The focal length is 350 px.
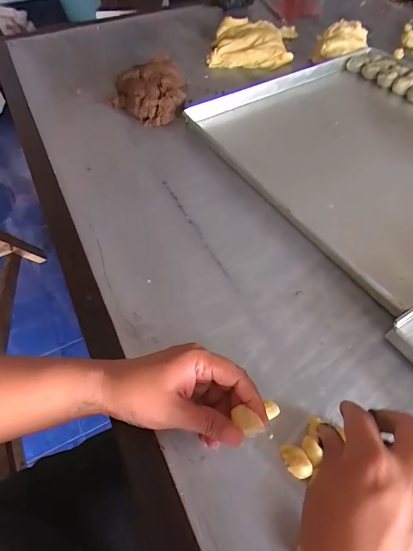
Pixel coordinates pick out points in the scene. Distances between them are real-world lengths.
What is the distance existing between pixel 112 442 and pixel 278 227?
0.382 m

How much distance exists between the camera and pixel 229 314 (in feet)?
1.369

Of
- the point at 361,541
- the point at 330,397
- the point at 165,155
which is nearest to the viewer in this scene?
the point at 361,541

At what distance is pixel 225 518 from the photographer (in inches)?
11.75

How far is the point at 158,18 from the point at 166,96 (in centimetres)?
42.0

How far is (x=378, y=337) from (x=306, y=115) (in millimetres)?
591

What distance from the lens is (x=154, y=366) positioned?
300mm

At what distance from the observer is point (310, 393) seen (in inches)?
14.30

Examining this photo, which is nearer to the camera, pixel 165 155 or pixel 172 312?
pixel 172 312

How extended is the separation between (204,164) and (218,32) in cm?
47.5

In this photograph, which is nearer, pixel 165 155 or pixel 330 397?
pixel 330 397

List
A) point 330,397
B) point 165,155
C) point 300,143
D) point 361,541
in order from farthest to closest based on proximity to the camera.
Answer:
point 300,143 → point 165,155 → point 330,397 → point 361,541

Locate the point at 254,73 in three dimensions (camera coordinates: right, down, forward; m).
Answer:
(0.112, -0.472, 0.811)

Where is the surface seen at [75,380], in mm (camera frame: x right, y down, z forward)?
(-113, 91, 299)

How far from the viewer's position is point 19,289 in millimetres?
1455

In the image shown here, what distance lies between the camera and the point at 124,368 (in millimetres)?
303

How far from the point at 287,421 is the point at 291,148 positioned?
0.693 metres

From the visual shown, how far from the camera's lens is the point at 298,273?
44.9 cm

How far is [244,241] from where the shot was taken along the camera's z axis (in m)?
0.488

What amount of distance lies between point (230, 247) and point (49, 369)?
27.5cm

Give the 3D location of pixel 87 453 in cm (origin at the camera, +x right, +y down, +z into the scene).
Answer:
(-16.0, 24.0, 46.6)

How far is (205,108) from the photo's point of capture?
2.168 feet

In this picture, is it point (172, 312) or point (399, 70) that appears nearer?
point (172, 312)
